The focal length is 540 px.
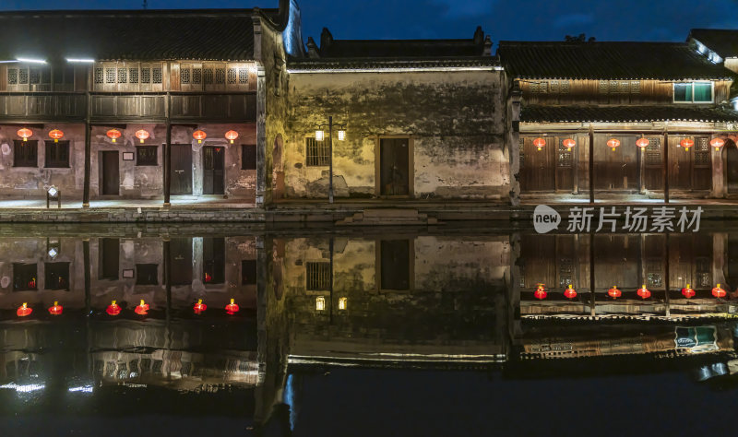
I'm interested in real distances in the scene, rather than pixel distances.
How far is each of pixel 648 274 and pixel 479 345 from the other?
5.07 m

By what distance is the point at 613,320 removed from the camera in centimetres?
593

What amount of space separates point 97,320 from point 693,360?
19.2 ft

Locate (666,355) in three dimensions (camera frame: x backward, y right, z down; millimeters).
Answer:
(-4672, 2559, 1179)

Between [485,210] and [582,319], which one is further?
[485,210]

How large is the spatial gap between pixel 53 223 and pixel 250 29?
9.94m

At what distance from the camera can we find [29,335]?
17.6 ft

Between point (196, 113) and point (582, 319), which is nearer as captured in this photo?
point (582, 319)

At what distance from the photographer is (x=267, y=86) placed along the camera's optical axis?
60.8 ft

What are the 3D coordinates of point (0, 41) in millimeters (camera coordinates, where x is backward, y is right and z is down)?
(-19734, -13392, -6453)

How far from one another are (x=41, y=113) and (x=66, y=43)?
2662 mm

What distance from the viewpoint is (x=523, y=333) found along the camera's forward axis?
5.35m

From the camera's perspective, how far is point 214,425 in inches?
132

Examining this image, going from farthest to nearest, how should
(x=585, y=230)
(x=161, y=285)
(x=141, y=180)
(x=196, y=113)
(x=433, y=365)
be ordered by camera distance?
(x=141, y=180) → (x=196, y=113) → (x=585, y=230) → (x=161, y=285) → (x=433, y=365)

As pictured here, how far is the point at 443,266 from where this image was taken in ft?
30.2

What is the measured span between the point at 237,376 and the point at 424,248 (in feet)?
25.3

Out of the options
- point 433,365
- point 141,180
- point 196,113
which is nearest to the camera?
point 433,365

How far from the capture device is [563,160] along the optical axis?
74.4 ft

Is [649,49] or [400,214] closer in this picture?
[400,214]

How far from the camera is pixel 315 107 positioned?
2070cm

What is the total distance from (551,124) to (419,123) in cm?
523

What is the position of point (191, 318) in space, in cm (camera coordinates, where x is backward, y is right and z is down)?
(-605, -198, 112)

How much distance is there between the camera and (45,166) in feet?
73.9
